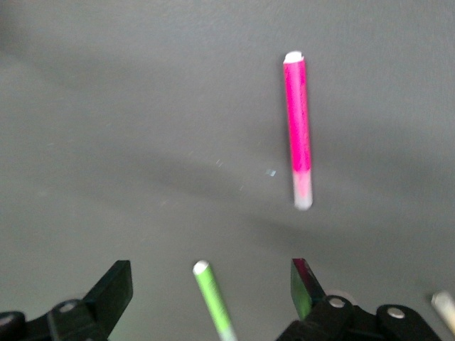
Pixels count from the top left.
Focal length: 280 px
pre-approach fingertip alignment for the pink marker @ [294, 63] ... right: 6.0 cm and up: 14.2 cm
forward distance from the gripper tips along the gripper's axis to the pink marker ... 6.0 cm
